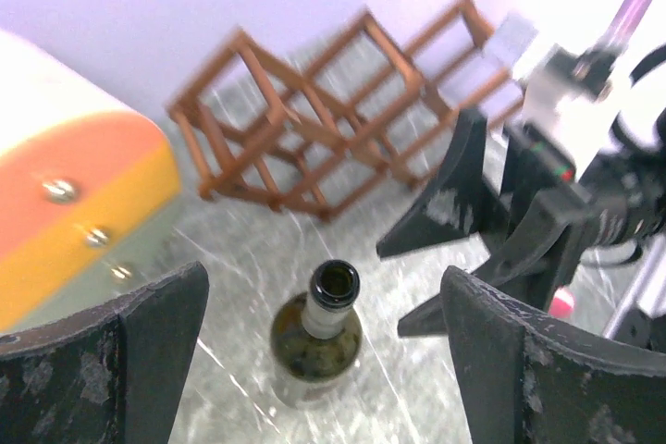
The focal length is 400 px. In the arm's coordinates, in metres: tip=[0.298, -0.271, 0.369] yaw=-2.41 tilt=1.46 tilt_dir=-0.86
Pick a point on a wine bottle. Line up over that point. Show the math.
Wine bottle: pixel (316, 333)
Spot straight below the gripper: (295, 376)
Error right in the image ~ 0.011 m
Error up in the image ~ 0.021 m
Image right, in the arm's axes = (cos(yaw), sin(yaw)) = (cos(-2.41), sin(-2.41)) = (-0.744, -0.668)
Image up, in the arm's axes = (-sin(yaw), cos(yaw)) = (0.668, -0.744)
Move = error right * image right + error up * image up = 0.011 * (-0.744, -0.668) + 0.021 * (0.668, -0.744) = (0.006, -0.023) m
New position = tip + move = (0.298, -0.271) + (0.006, -0.023) = (0.304, -0.294) m
Distance to move = sqrt(0.006**2 + (-0.023)**2) = 0.024 m
Lined up before the move (within 0.02 m)? 0.024 >= 0.02, so no
